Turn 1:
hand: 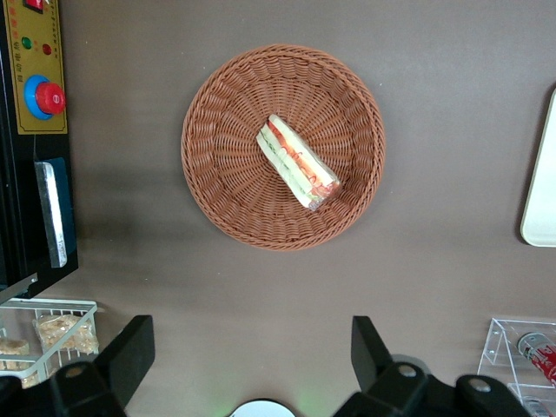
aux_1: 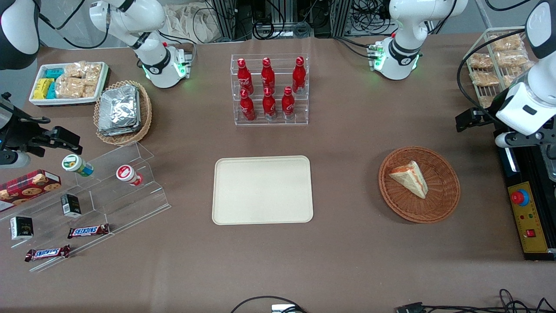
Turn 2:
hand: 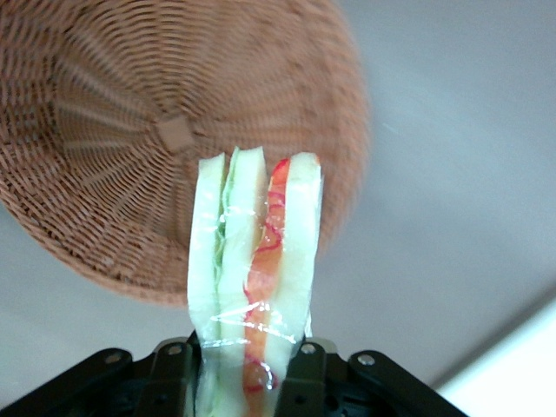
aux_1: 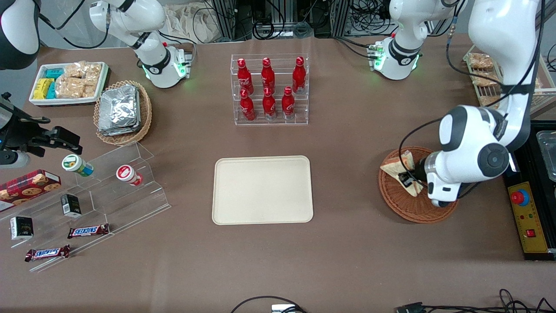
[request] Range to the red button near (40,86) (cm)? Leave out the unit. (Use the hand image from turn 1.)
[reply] 45.1
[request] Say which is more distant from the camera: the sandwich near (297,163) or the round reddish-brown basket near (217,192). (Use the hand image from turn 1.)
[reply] round reddish-brown basket
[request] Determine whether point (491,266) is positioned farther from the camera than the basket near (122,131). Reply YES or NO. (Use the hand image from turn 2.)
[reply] YES
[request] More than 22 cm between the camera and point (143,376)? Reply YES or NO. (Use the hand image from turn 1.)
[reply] NO
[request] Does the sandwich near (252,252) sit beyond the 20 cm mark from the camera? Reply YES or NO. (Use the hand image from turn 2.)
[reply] NO
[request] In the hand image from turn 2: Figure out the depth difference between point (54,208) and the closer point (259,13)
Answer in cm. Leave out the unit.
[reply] 5.4
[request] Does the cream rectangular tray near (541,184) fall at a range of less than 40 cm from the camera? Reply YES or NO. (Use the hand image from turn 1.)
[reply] NO
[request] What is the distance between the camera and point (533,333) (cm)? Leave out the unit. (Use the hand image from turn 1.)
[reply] 60.6
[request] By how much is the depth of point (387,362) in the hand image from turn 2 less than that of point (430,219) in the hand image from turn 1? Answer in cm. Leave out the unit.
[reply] 44.9
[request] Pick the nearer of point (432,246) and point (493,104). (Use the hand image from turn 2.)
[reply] point (493,104)
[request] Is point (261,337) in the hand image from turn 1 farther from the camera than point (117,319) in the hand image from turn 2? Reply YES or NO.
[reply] YES
